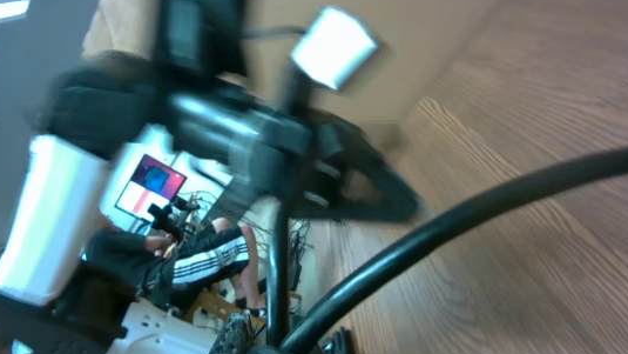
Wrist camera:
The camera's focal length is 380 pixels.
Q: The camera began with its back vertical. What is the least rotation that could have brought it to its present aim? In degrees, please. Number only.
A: 22
